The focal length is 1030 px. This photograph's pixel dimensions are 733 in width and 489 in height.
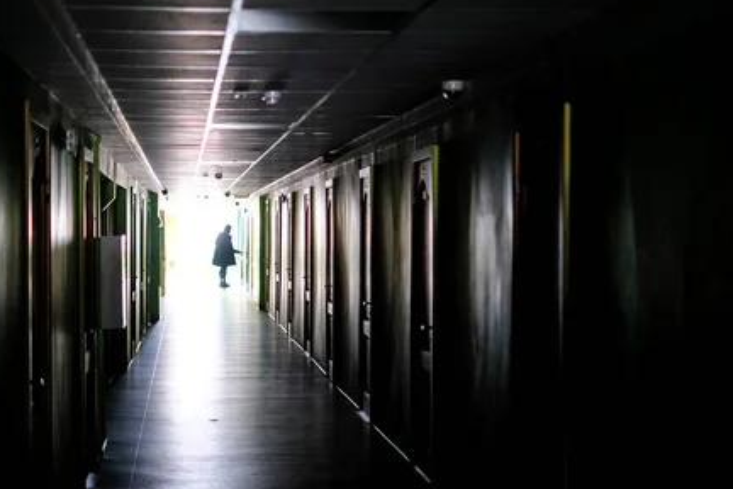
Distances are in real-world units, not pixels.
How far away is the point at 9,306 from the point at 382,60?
2.34 meters

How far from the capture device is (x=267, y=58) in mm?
5306

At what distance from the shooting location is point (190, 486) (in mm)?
6325

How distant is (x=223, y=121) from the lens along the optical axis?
8.26m

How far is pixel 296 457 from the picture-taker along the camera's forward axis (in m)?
7.19

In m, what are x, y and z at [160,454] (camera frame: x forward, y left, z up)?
(7.27, 1.47, -1.50)

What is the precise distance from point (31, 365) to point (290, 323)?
36.1ft

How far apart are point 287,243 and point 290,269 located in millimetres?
559

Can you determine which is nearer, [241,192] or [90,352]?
[90,352]

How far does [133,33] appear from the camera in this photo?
4.56 meters

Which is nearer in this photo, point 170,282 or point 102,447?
point 102,447

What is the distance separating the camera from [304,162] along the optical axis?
41.2 ft

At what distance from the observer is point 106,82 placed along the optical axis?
239 inches

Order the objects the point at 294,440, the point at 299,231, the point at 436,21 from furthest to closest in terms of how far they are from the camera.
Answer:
1. the point at 299,231
2. the point at 294,440
3. the point at 436,21

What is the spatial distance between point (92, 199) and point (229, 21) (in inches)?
128

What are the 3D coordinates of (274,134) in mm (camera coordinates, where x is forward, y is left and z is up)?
(9347, 842, 996)

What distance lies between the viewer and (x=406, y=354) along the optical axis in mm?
7504

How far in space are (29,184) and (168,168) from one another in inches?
389

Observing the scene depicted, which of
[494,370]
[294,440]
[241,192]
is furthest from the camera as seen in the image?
[241,192]

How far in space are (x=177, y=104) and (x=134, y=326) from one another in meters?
6.40

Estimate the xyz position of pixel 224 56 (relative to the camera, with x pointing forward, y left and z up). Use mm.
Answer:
(5239, 724, 957)

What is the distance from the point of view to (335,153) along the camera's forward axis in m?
10.9

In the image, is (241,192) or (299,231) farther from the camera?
(241,192)
